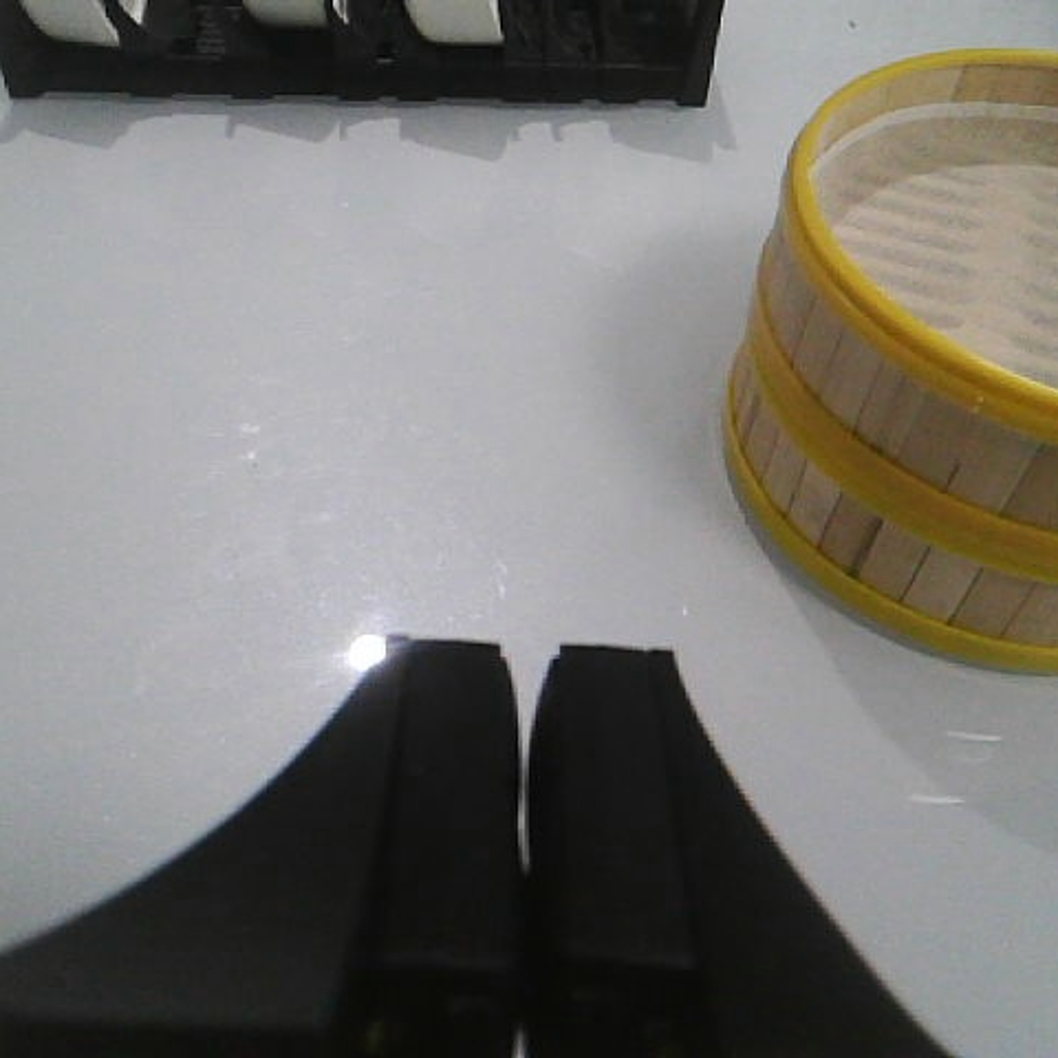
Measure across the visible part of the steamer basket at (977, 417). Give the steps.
Real size ≈ 24.4 cm
Edge pixels: (978, 54), (978, 660)
Apparent size = 660 − 54 = 606 px
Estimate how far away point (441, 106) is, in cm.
63.6
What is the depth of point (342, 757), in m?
0.09
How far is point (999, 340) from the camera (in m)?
0.39
